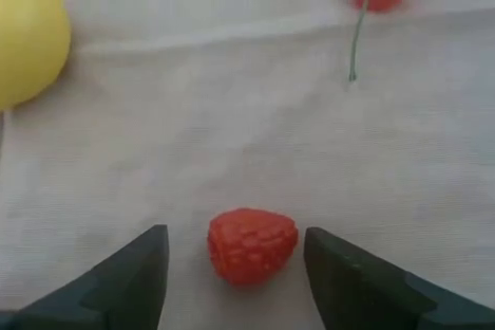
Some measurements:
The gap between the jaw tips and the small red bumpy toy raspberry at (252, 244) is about 7 mm.
